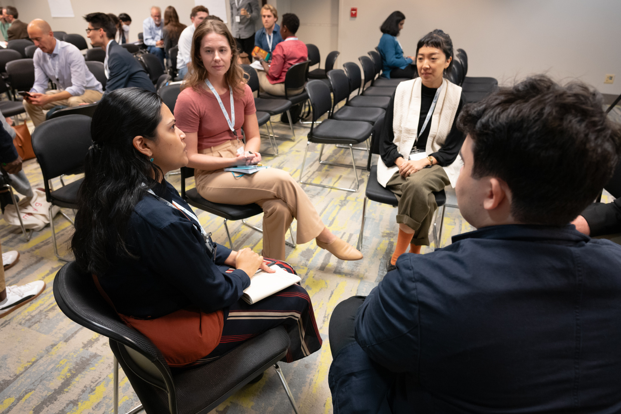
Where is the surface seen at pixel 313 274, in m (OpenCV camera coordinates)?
(0.02, 0.44, 2.28)

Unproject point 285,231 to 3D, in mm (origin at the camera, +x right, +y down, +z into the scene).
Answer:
(-144, 146, 2080)

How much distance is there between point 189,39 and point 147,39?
11.3 ft

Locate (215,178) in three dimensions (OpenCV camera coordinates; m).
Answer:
(-0.55, -0.17, 2.05)

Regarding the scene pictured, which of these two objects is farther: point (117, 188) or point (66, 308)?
point (117, 188)

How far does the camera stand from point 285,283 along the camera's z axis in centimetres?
131

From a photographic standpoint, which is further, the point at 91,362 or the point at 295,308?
the point at 91,362

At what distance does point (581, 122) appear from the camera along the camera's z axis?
0.60 m

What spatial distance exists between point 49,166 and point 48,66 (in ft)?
7.36

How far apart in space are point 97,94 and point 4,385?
3.09 m

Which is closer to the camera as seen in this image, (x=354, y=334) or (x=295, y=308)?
(x=354, y=334)

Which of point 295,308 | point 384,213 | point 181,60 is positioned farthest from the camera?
point 181,60

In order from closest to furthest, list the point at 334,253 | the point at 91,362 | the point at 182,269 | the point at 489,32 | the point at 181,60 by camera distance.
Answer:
the point at 182,269, the point at 91,362, the point at 334,253, the point at 181,60, the point at 489,32

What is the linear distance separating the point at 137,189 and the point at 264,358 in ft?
2.16

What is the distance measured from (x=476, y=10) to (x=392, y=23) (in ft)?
7.39

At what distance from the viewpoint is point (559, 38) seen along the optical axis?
6.04 m

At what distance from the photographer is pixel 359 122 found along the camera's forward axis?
334cm

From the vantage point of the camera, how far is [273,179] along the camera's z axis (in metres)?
1.97

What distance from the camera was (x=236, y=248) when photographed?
2531 millimetres

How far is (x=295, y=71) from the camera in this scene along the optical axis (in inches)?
158

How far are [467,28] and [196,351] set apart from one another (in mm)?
7257

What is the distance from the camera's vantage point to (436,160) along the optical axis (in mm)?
2195

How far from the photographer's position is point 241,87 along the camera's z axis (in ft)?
7.11
